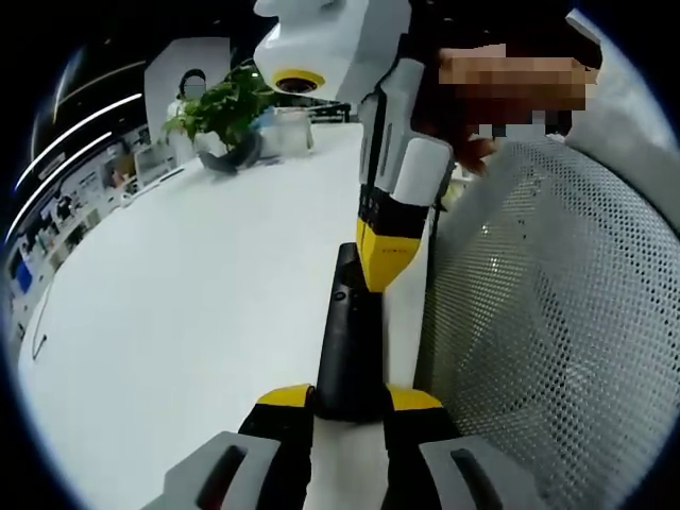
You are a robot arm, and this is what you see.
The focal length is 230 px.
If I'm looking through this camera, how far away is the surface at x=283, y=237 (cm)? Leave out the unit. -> 25.0
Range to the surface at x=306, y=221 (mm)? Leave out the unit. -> 275
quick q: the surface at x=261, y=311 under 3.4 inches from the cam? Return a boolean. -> false
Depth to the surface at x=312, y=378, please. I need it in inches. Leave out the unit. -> 5.3
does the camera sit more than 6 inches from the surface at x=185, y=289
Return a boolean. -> true
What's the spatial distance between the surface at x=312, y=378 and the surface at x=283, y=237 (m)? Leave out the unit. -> 0.169
